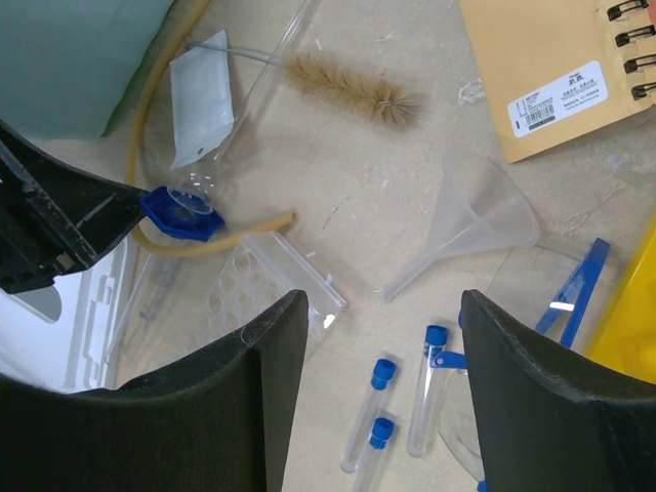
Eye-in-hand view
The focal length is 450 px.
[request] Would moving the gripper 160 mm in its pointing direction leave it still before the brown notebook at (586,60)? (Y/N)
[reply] N.
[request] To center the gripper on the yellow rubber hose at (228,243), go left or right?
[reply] In the photo, the yellow rubber hose at (228,243) is found to the left of the gripper.
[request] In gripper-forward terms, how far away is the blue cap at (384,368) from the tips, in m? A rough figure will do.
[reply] For the fingertips to be even with the blue cap at (384,368), the arm must advance 0.04 m.
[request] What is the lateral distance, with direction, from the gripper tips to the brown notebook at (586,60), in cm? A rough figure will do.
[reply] In the left-right direction, the brown notebook at (586,60) is displaced from the claw by 10 cm right.
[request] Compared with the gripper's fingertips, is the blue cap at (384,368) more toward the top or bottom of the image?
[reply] The blue cap at (384,368) is closer to the bottom edge than the gripper's fingertips.
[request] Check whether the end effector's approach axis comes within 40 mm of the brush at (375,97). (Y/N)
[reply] Y.
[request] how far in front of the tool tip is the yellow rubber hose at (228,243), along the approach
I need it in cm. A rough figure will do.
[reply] Ignoring sideways offset, the yellow rubber hose at (228,243) is ahead of the fingertips along the tool axis by 12 cm.
